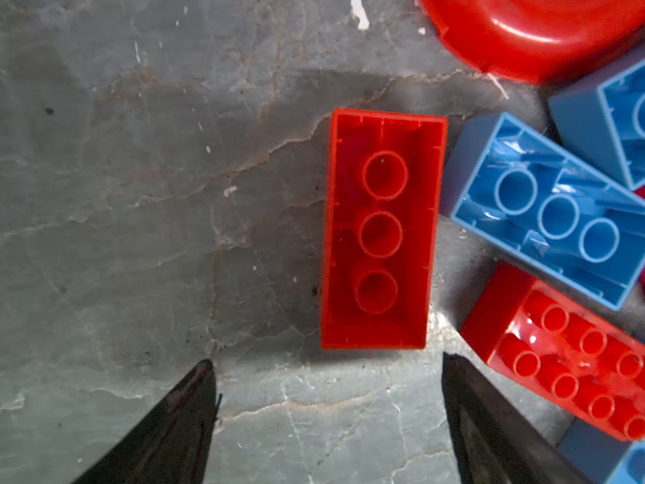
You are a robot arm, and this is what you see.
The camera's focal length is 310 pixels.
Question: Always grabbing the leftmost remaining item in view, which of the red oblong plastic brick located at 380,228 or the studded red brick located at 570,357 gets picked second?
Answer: the studded red brick

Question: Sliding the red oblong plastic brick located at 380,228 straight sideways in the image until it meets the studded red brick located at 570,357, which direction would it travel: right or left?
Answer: right

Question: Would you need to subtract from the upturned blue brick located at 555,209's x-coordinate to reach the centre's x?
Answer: yes

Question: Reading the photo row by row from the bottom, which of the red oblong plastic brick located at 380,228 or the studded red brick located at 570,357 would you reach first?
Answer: the studded red brick

